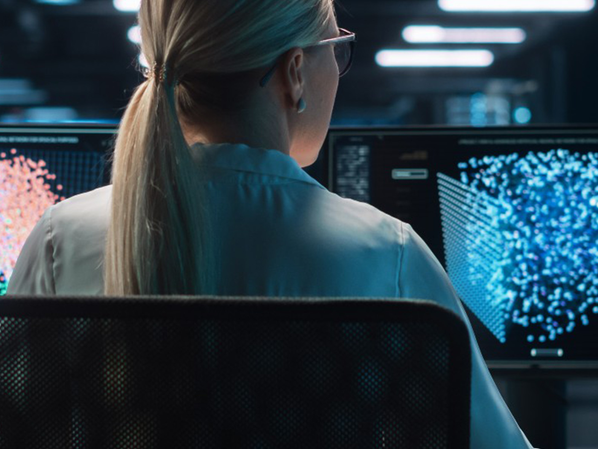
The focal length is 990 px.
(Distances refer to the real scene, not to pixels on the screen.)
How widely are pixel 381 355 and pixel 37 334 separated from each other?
0.86ft

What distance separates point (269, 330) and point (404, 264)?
221 millimetres

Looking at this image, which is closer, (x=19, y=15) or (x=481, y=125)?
(x=481, y=125)

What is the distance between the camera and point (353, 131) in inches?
62.4

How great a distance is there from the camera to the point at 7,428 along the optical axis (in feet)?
2.49

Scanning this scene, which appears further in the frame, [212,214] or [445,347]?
[212,214]

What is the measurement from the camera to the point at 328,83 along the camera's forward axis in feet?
3.41

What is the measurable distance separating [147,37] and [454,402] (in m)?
0.47

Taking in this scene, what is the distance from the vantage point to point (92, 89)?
6630 millimetres

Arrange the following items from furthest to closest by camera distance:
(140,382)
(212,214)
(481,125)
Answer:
(481,125) → (212,214) → (140,382)

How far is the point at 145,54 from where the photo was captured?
0.98 meters

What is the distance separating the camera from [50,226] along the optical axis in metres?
0.96

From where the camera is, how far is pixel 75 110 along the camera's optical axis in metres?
6.42

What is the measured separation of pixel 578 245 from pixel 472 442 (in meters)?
0.73

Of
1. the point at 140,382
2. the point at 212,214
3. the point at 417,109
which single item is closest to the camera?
the point at 140,382

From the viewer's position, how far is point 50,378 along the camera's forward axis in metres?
0.75

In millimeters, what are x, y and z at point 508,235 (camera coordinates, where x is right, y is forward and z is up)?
(329, 1571, -17)

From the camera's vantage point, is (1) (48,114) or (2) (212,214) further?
(1) (48,114)

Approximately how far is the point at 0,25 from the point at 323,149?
5562 millimetres

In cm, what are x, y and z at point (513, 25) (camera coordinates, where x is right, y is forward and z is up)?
(152, 707, 141)

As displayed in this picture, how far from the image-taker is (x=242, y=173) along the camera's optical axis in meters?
0.93

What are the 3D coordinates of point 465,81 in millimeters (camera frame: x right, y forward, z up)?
(1105, 6634, 953)

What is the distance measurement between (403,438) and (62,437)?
0.86 ft
